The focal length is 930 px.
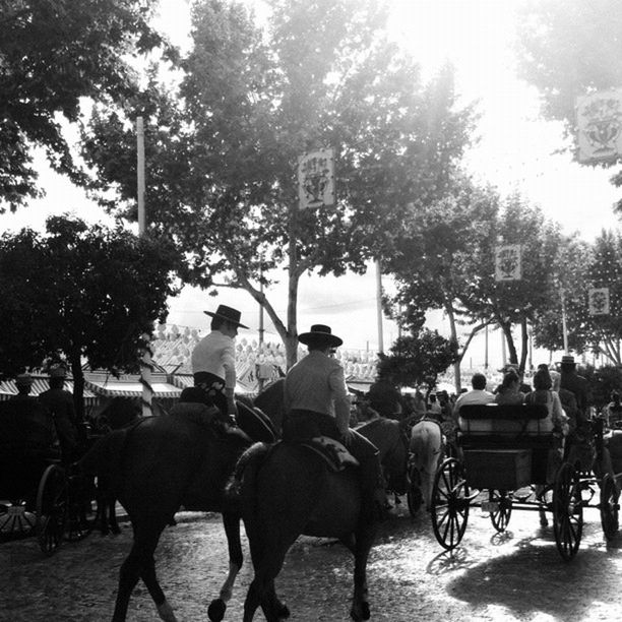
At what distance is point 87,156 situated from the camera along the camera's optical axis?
982 inches

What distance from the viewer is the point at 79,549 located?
442 inches

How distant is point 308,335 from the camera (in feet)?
25.0

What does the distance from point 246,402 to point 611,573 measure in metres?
3.91

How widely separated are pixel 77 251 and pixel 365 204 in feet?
31.0

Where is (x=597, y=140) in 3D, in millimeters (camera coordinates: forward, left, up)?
(17750, -5441, 3237)

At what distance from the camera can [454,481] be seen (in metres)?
11.8

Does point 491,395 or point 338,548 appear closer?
point 338,548

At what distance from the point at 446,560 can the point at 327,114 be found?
1508 centimetres

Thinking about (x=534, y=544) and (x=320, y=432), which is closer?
(x=320, y=432)

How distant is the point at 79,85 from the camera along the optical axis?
18125mm

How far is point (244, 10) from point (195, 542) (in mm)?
15757

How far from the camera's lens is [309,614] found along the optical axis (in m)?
7.45

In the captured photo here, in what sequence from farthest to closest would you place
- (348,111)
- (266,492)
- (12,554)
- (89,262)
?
(348,111)
(89,262)
(12,554)
(266,492)

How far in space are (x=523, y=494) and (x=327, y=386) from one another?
12.2 meters

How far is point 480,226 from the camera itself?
31984 millimetres

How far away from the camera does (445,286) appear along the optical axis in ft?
138

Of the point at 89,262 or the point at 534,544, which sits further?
the point at 89,262

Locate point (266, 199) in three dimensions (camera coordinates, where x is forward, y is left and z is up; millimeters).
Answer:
(23578, 1117, 2811)

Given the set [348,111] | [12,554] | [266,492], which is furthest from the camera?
[348,111]

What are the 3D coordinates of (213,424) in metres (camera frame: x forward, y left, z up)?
(7.91, 0.82, -0.96)

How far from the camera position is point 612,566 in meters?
9.47

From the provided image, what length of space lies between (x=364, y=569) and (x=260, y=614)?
967 millimetres
